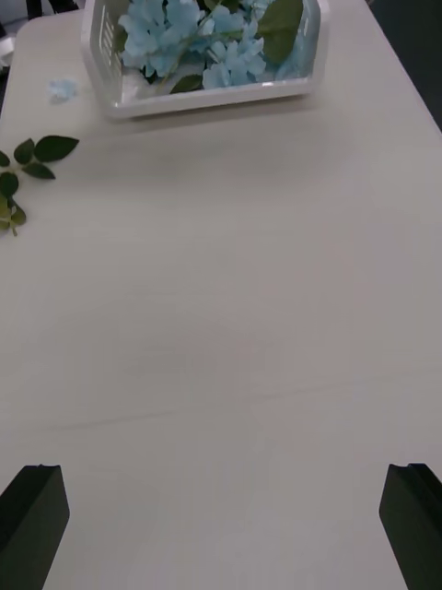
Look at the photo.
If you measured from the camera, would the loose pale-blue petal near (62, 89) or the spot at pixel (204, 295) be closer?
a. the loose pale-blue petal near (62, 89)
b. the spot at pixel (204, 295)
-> b.
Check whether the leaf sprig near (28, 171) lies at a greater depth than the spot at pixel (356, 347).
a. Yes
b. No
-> a.
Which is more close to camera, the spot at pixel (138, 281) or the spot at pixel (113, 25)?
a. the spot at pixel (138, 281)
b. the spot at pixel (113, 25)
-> a.
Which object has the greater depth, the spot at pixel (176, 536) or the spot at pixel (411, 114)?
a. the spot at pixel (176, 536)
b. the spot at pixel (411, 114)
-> b.
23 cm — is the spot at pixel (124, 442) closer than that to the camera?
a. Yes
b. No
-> b.
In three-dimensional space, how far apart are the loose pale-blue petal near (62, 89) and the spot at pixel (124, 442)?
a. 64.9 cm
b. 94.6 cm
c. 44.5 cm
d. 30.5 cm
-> a.
